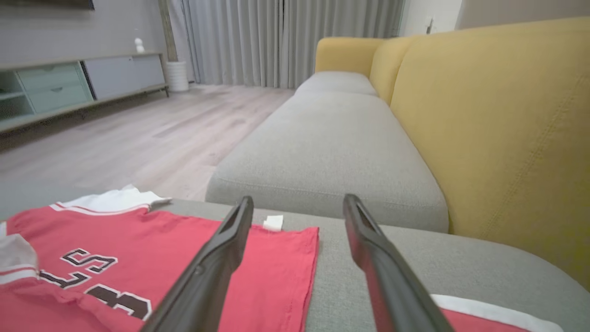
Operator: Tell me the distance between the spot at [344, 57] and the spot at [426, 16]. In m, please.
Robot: About 0.779 metres
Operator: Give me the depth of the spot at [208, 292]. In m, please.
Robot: About 0.063 metres
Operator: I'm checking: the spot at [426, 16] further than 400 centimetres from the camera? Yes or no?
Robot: No
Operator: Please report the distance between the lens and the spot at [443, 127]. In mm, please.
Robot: About 599 millimetres
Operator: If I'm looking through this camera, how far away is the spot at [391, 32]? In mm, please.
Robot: About 2832 millimetres
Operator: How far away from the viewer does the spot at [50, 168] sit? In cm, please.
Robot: About 119.5 centimetres
